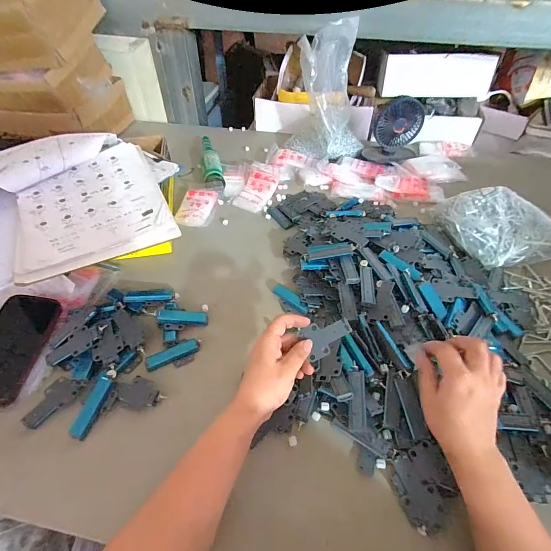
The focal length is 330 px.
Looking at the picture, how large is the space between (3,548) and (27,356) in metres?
0.408

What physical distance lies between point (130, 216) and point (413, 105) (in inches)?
27.53

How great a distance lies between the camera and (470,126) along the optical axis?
90.5cm

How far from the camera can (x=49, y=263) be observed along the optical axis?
46.4 cm

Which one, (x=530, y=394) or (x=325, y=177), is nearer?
(x=530, y=394)

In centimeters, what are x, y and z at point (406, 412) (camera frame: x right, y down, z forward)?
(16.7, 17.5, 41.8)

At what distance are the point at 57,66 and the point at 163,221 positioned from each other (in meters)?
0.564

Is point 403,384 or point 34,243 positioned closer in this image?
point 403,384

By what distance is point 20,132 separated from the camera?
0.894 m

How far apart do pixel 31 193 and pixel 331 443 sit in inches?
24.87

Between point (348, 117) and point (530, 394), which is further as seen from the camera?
point (348, 117)

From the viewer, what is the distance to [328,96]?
77.5 cm

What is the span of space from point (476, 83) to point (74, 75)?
109.2 cm

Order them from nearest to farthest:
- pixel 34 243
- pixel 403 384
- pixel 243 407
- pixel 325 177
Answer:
pixel 243 407 < pixel 403 384 < pixel 34 243 < pixel 325 177

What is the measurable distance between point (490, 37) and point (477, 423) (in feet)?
2.905

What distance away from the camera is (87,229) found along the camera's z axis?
1.684 ft

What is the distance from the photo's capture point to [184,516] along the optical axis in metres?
0.320

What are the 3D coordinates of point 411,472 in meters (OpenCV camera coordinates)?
(0.162, 0.233, 0.389)

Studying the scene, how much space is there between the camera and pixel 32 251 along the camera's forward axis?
1.561 feet

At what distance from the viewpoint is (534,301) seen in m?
0.566

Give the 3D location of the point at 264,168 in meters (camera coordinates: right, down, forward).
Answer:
(-0.028, -0.272, 0.831)

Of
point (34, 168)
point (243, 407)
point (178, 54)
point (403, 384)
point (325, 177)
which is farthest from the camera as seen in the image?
point (178, 54)

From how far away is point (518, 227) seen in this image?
0.612 meters
